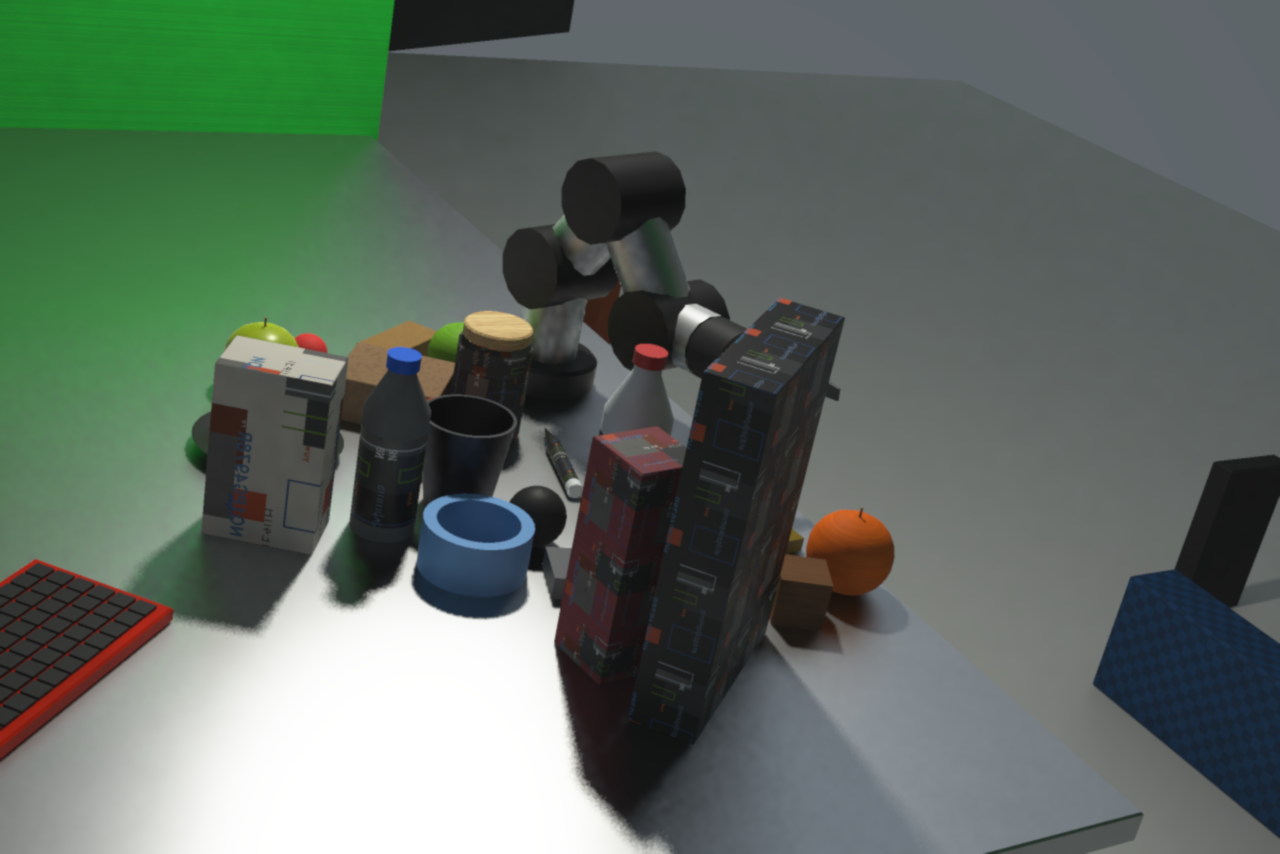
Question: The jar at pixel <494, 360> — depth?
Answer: 5.5 feet

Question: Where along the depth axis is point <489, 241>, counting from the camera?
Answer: 7.5 feet

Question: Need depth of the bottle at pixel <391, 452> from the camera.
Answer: 4.9 feet

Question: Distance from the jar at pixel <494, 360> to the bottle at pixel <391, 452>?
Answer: 0.8 feet

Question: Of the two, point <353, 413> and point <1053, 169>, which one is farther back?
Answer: point <1053, 169>

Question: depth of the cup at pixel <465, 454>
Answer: 5.1 feet

